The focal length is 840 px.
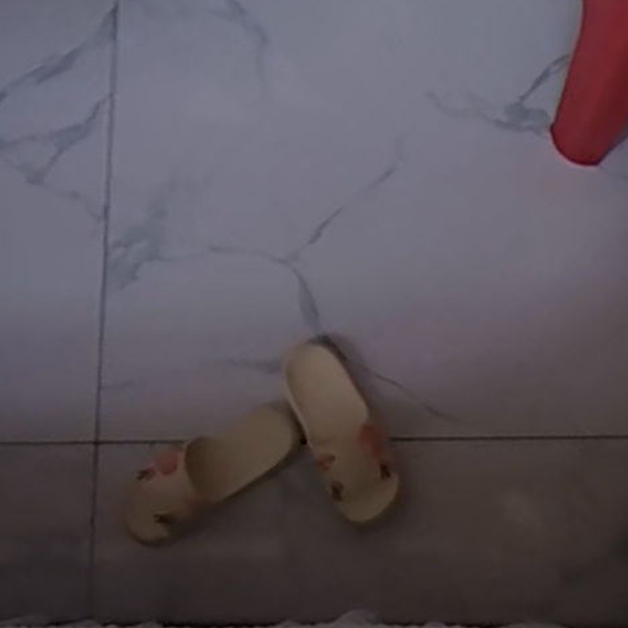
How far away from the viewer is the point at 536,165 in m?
1.168

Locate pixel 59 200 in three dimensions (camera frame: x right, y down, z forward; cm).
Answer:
(-37.3, -16.6, 126.5)

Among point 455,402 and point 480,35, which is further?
point 480,35

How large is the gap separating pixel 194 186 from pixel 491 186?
418 mm

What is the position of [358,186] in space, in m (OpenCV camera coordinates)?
(0.064, -0.181, 1.205)

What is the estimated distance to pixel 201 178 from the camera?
1.202 meters

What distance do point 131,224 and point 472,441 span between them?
567 millimetres

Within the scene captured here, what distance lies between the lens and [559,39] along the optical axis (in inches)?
52.70

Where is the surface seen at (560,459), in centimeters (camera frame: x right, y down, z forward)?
(33.6, 19.8, 111.1)

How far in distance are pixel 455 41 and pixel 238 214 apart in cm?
44.1

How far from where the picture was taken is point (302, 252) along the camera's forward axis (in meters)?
1.193

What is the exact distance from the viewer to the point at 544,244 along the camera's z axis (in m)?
1.123

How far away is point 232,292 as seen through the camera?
1204 millimetres

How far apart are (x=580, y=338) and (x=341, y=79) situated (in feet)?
1.827

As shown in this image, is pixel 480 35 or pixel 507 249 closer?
pixel 507 249

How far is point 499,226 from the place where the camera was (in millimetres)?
1140

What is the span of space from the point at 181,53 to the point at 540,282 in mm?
570

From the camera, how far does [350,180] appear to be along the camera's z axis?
120.6 centimetres

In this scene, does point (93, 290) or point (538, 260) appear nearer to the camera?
point (538, 260)

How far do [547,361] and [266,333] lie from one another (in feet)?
1.277

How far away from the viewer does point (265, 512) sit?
1189mm
